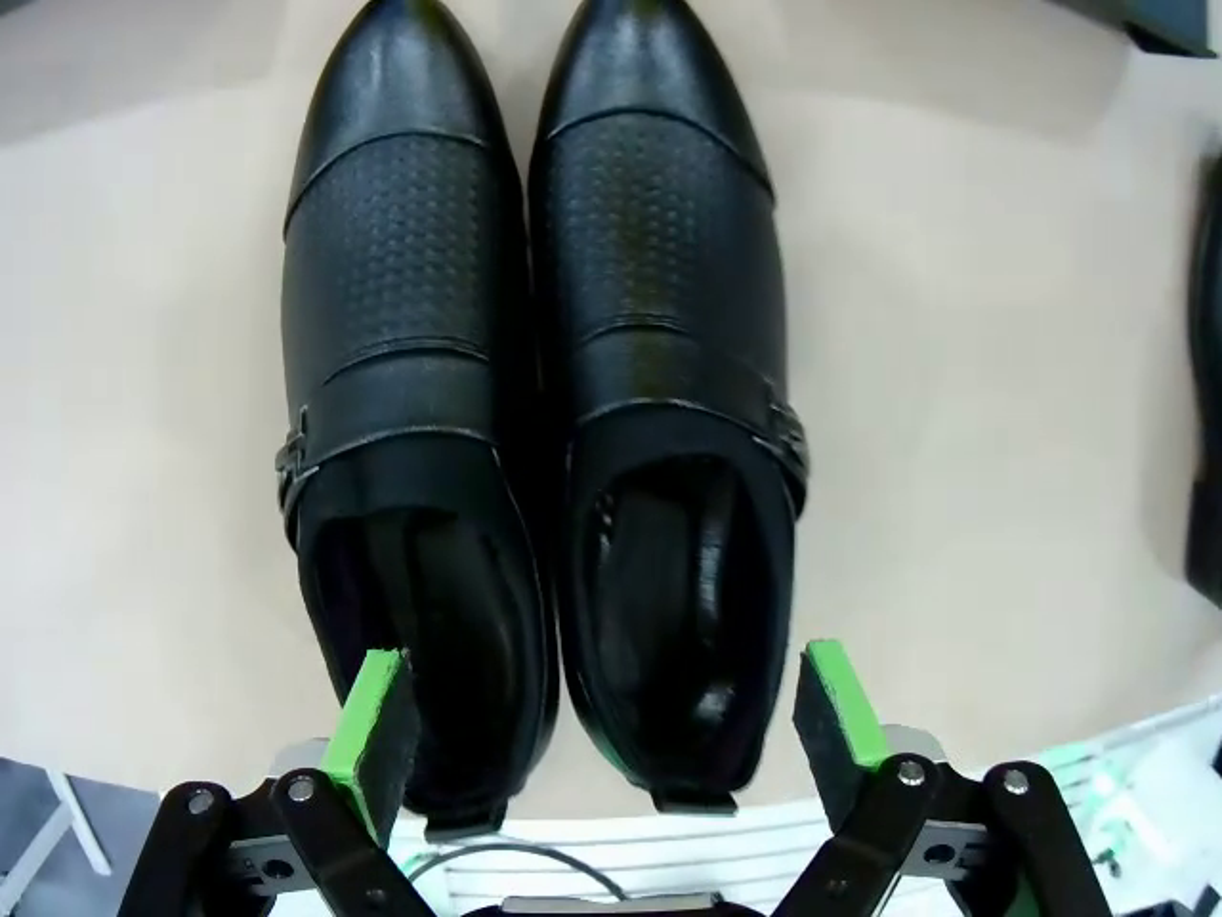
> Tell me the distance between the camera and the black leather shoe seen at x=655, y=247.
18.4 cm.
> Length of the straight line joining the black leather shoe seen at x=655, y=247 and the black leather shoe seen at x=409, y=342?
7.1 cm.
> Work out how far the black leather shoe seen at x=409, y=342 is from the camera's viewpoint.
16.9 cm.
